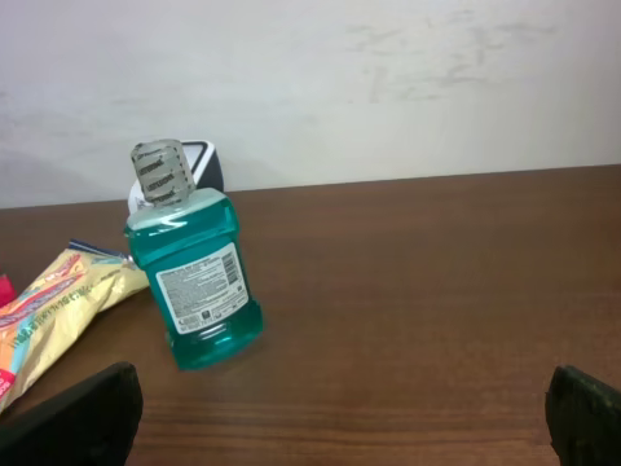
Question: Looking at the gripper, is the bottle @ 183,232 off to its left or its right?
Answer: left

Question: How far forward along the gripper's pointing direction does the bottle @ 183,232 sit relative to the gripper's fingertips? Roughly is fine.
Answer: 18 centimeters

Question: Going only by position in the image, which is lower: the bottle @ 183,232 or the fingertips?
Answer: the fingertips

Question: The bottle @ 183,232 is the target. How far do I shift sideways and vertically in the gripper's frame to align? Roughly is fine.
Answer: left 11 centimeters / down 5 centimeters

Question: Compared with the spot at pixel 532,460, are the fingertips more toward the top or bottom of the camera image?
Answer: top

